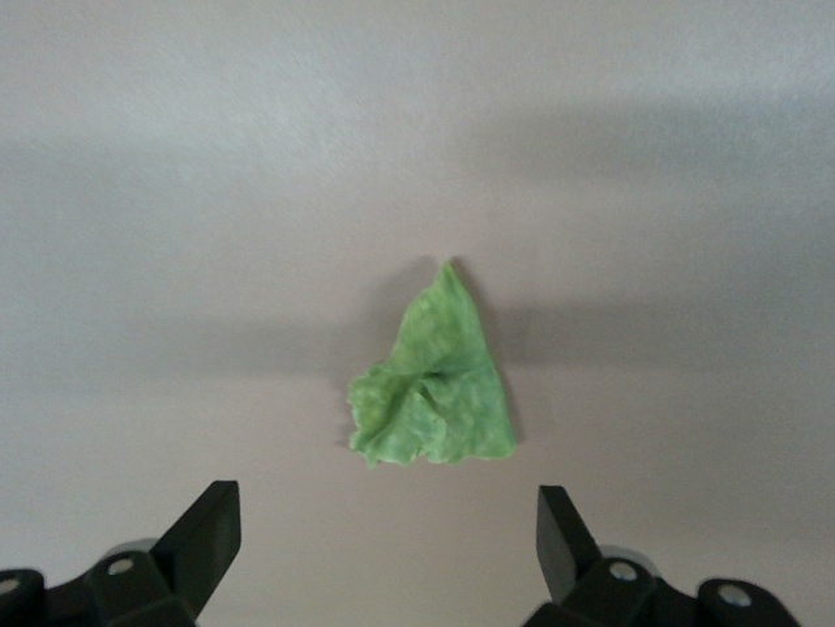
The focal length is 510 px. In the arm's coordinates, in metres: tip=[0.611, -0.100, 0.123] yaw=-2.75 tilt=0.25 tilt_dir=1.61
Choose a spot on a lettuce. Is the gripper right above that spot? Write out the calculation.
Lettuce: at (435, 389)
Where the gripper would land: (421, 364)
Error right in the picture ≈ 0.007 m
Error up in the picture ≈ -0.014 m
Picture right, in the arm's axes = (cos(yaw), sin(yaw)) = (cos(-2.75), sin(-2.75)) = (-0.924, -0.382)
Picture up, in the arm's axes = (-sin(yaw), cos(yaw)) = (0.382, -0.924)
Move = error right × picture right + error up × picture up = 0.007 × (-0.924, -0.382) + (-0.014) × (0.382, -0.924) = (-0.012, 0.010) m
Target = tip + move = (0.611, -0.100) + (-0.012, 0.010) = (0.599, -0.090) m
Distance to move = √((-0.012)² + 0.010²) = 0.016 m
Lined up (within 0.02 m)? 0.016 < 0.02, so yes
